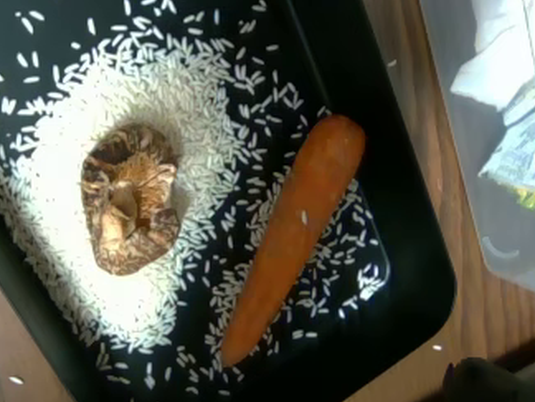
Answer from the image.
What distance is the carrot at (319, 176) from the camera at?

25.2 cm.

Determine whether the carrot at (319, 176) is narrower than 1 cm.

No.

